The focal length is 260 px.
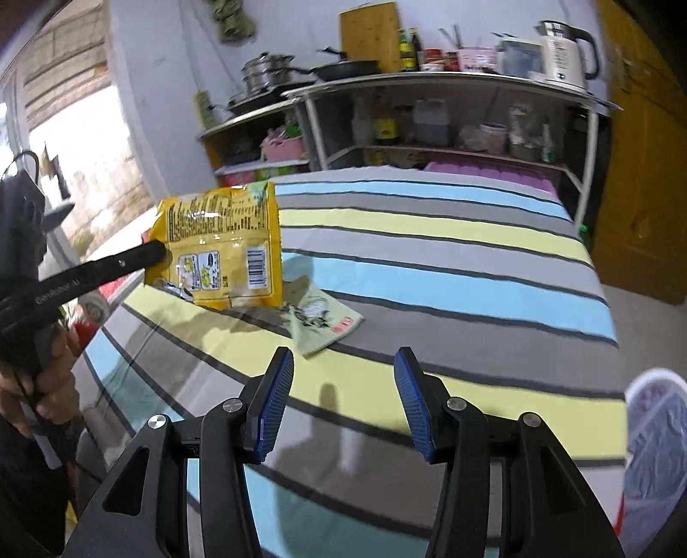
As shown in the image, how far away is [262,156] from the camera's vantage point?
1.093 meters

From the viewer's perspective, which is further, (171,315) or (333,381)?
(171,315)

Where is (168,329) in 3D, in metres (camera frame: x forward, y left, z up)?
(0.237, 0.185, -0.044)

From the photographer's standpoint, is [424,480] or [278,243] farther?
[278,243]

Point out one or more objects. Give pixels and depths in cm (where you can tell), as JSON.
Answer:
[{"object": "white trash bin", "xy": [657, 434]}, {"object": "pale green wrapper", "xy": [322, 322], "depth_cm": 21.0}]

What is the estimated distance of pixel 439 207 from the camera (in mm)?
314

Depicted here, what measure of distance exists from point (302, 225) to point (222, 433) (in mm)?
304

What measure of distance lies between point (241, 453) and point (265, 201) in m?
0.180

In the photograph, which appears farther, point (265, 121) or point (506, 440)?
point (265, 121)

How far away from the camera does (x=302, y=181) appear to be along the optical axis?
18.41 inches

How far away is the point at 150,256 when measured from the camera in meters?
0.161

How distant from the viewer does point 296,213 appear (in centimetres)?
37.1

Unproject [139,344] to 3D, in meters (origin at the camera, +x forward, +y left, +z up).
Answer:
(0.227, 0.226, -0.063)

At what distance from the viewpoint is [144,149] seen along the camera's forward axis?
0.902 meters

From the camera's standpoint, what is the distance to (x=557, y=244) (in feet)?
0.728

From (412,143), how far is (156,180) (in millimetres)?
1272

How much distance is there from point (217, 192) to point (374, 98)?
1.091 metres

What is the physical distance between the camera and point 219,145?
1.199 metres
